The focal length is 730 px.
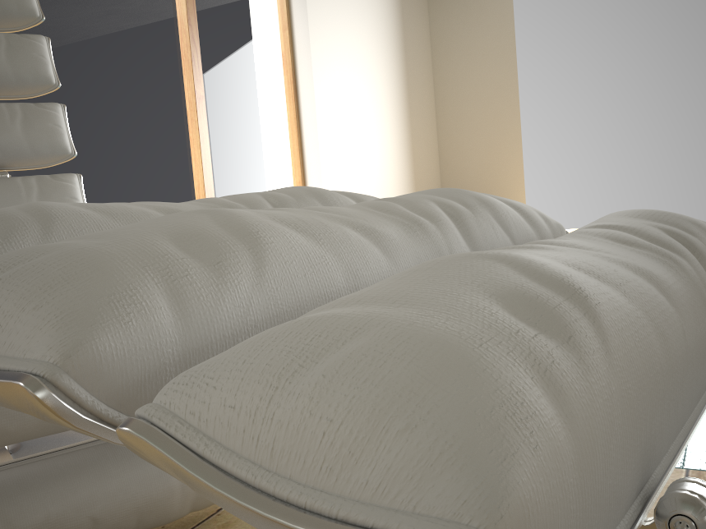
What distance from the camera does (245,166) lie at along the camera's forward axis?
4.14 m

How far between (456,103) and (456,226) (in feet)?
19.7

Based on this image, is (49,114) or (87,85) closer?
(49,114)

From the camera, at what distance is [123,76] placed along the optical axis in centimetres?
332

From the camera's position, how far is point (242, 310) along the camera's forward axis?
0.32 metres

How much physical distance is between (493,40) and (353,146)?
1.93 metres

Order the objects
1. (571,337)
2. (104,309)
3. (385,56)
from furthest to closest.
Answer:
(385,56) > (104,309) > (571,337)

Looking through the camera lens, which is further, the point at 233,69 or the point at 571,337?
the point at 233,69

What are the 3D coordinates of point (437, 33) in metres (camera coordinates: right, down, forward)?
(0.73, -2.00, 6.31)

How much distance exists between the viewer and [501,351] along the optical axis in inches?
8.4

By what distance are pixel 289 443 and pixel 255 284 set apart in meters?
0.15

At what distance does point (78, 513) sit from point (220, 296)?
0.66 m

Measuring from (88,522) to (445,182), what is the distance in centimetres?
579

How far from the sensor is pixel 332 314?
24 centimetres

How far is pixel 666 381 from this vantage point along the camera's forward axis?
0.30 m

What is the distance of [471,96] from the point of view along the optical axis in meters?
6.25

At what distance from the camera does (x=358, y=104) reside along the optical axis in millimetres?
5097

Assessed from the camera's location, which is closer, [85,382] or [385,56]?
[85,382]

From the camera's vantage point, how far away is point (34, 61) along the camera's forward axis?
1470 mm

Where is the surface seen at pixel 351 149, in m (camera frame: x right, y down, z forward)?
(-0.01, -0.78, 4.98)

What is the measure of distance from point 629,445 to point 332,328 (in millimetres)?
114

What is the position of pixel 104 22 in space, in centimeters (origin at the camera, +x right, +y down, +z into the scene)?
(-111, -108, 323)

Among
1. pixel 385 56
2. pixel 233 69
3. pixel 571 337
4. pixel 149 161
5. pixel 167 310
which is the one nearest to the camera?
pixel 571 337
